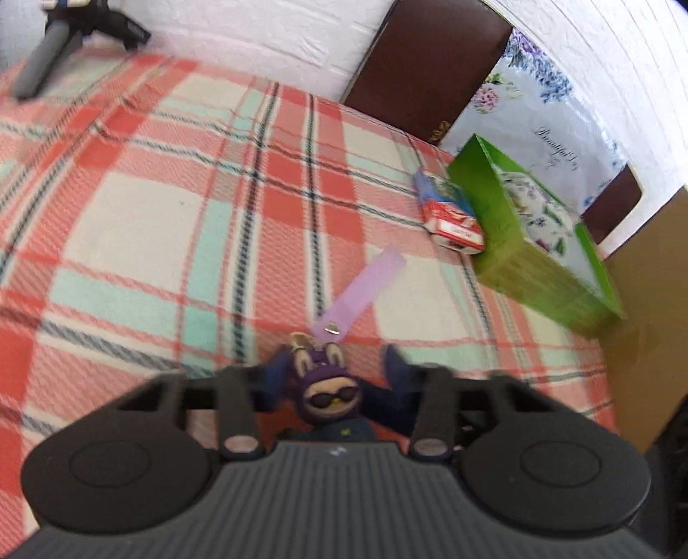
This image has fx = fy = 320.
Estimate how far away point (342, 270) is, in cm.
22.2
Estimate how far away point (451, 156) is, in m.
0.467
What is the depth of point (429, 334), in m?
0.220
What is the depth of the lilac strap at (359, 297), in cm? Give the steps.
True span ≈ 2.0 cm
Edge pixels: (347, 286), (369, 306)
Span in the image = √((369 - 347)² + (306 - 286)²) = 30 px
Depth = focal length × true span / span in the image = 320 × 2.0 / 30 = 21.3 cm
